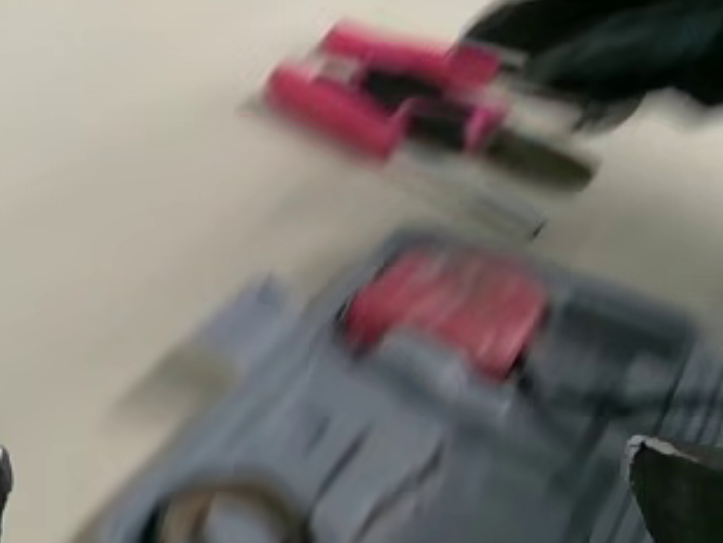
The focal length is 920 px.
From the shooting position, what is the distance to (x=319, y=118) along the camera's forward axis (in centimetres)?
47.4

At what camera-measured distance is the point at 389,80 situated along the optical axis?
0.51 metres

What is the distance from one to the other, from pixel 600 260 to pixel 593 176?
0.07 meters

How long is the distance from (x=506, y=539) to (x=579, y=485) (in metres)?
0.03

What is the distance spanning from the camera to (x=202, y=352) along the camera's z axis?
301 millimetres

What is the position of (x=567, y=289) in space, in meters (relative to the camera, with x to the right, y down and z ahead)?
(0.074, 0.008, 0.350)

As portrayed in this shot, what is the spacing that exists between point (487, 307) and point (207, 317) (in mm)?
100

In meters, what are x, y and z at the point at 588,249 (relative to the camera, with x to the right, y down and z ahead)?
(0.094, -0.008, 0.407)

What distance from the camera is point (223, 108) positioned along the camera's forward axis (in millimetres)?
494

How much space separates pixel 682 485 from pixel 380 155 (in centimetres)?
36.8

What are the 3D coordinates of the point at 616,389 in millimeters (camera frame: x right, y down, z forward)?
(81, 39, 305)

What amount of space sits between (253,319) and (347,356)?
0.114 feet

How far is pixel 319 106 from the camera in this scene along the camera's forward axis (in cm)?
47.4

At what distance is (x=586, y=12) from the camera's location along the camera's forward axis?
0.32m

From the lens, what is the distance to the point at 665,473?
9.6 centimetres

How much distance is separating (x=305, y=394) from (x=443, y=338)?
0.173ft

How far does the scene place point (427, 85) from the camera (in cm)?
49.9

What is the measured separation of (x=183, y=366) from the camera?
305mm
